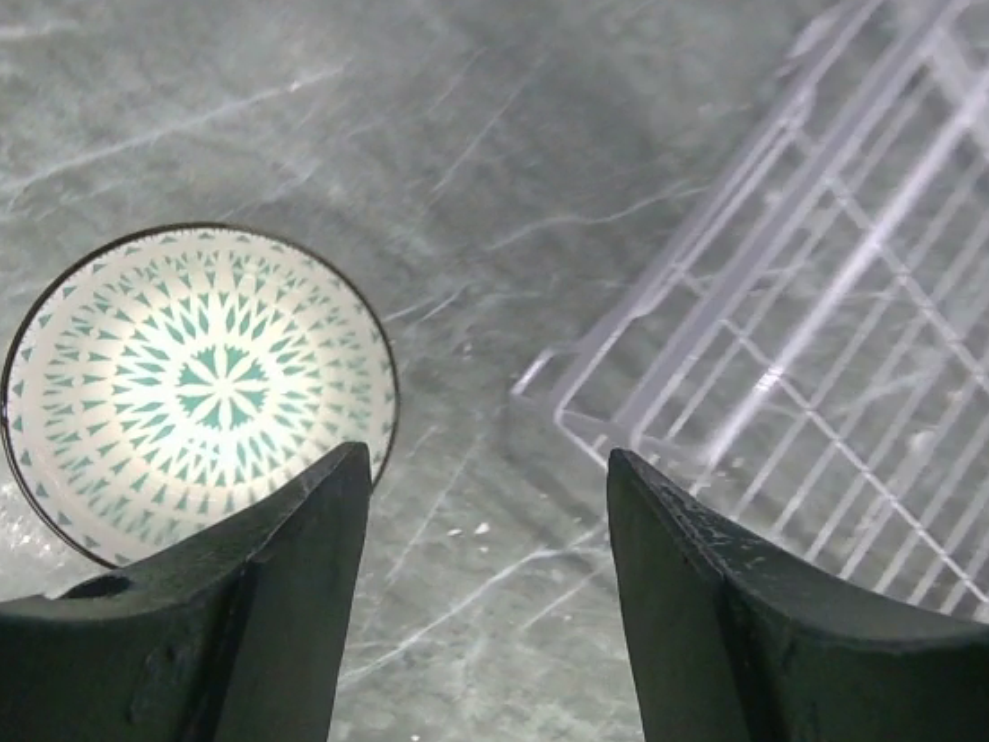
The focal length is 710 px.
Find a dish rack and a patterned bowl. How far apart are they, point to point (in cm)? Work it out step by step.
Dish rack: pixel (837, 354), depth ≈ 38.8 cm
Patterned bowl: pixel (198, 360), depth ≈ 26.3 cm
Difference in the image plane ≈ 30.1 cm
Depth difference = 38.8 − 26.3 = 12.5 cm
Distance = √(difference in the image plane² + depth difference²) = √(30.1² + 12.5²) = 32.6 cm
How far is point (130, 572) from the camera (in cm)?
8.0
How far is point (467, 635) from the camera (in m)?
0.33
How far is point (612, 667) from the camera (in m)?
0.36
